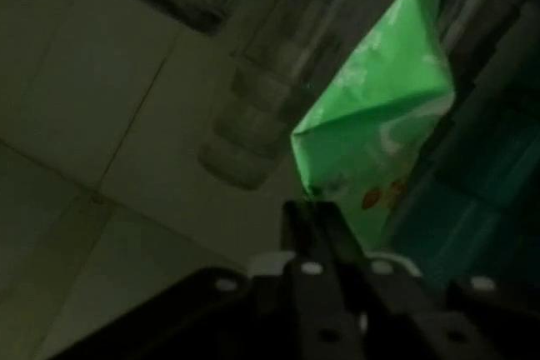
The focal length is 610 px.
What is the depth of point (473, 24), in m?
0.389
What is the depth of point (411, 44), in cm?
15.2
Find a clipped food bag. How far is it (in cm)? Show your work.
Pixel: (370, 122)
Edges: (339, 70), (438, 121)
Span in the image = sqrt((438 - 339)^2 + (121 - 70)^2) = 111 px
Real span ≈ 2.9 cm
Distance = focal length * real span / span in the image = 610 * 2.9 / 111 = 15.9 cm
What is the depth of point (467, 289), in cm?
11.9
